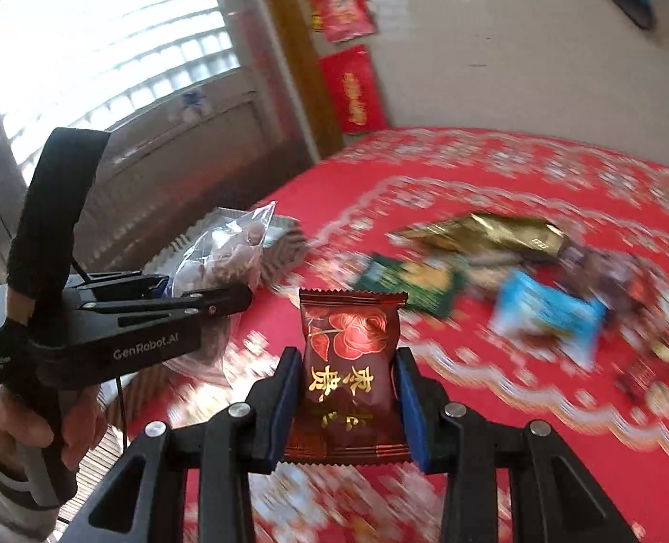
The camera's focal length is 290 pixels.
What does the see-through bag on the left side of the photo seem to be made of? It seems to be made of thin, clear plastic.
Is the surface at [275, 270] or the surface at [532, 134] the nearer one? the surface at [275, 270]
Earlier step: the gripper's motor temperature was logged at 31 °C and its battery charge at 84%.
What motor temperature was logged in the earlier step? The motor temperature was logged at 31 °C.
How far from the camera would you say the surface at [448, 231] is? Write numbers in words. twenty-six centimetres
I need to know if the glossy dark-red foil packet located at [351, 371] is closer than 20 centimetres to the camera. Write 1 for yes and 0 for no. 1
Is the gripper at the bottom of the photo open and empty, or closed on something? Closed on something
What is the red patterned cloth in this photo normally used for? Covering a table
